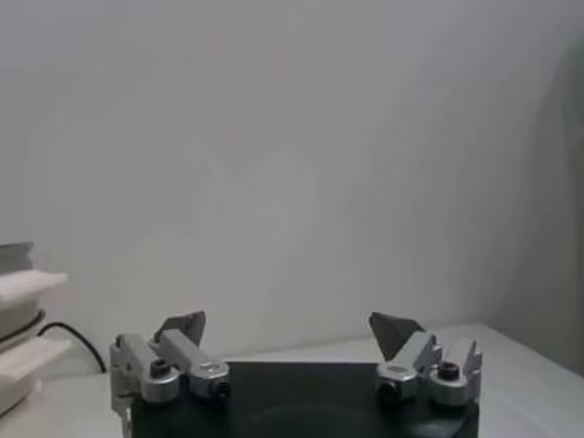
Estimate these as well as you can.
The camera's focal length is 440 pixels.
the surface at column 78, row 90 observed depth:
64.6 centimetres
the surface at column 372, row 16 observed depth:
67.9 centimetres
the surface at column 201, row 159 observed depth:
66.6 centimetres
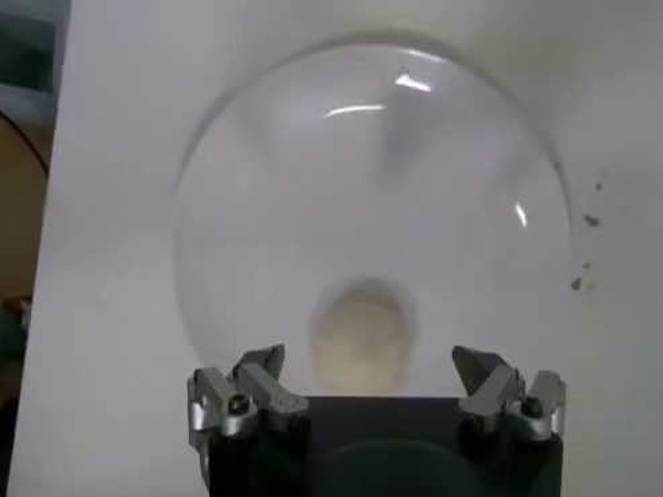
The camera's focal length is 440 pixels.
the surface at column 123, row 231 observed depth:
35.6 centimetres
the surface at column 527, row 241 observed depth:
36.1 centimetres
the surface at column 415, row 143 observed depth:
35.0 centimetres
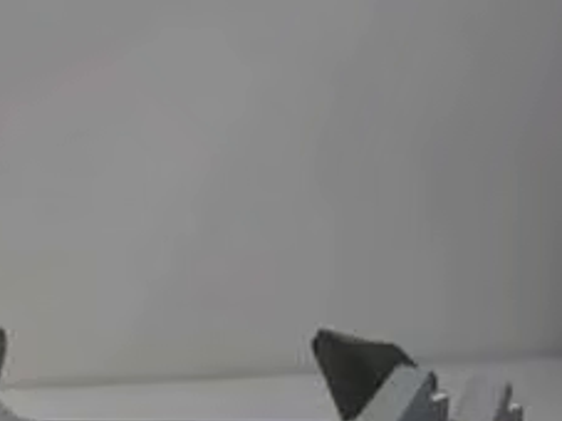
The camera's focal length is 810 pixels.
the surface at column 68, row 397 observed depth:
62.1 centimetres
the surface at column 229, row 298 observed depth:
66.1 centimetres
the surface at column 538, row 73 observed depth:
66.4 centimetres
